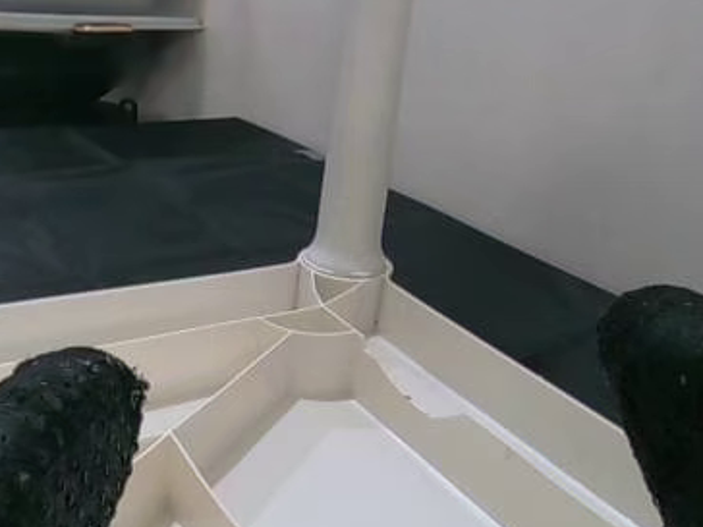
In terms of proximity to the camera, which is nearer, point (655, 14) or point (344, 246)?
point (344, 246)

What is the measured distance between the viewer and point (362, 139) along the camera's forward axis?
0.413 m

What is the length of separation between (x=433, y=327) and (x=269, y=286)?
0.094 metres

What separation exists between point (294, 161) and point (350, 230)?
0.362 m

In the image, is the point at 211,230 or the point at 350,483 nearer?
the point at 350,483

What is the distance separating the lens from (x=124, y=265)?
493 millimetres

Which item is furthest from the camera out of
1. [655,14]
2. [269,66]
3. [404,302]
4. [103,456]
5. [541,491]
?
[269,66]

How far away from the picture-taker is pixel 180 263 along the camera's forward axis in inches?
19.94

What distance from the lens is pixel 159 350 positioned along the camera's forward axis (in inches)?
14.03

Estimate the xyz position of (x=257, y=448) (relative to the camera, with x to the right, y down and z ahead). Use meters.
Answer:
(-0.041, 0.081, 0.336)

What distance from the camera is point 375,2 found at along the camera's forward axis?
0.393 m

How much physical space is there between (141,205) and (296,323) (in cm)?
26.1

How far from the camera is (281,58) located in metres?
0.847

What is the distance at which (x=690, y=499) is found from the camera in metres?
0.083

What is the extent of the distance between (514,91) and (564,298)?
0.580ft

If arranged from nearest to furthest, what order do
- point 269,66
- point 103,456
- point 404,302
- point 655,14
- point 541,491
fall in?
1. point 103,456
2. point 541,491
3. point 404,302
4. point 655,14
5. point 269,66

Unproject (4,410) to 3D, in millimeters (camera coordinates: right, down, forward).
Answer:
(-34, 14, 75)

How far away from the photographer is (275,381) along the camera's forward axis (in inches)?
14.36

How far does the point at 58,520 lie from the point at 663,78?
1.775ft

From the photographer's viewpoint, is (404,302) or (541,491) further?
(404,302)

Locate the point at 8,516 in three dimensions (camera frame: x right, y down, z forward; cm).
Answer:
(-2.9, 2.2, 6.4)

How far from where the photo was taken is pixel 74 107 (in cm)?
93.6

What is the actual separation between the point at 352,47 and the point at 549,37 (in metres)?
0.249
